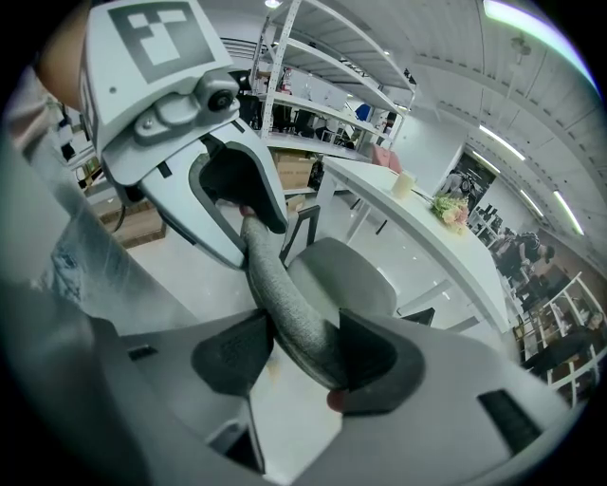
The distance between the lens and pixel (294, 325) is 10 cm.
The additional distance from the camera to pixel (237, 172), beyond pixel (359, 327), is 5 cm.
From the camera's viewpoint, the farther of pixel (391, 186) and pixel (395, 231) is pixel (395, 231).
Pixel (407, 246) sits 165 cm from the camera.
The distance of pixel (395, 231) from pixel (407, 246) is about 28 cm.
